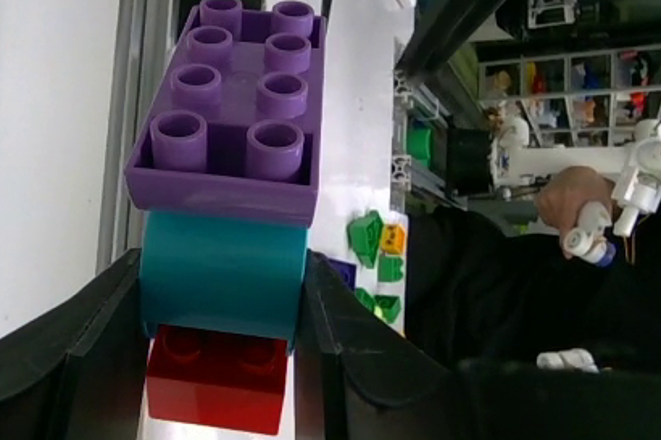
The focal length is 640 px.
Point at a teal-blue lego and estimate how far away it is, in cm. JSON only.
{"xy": [213, 273], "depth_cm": 12.0}
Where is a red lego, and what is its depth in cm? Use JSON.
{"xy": [210, 377], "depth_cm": 14.0}
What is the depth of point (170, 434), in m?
0.413
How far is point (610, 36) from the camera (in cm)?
547.6
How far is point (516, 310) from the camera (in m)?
0.942
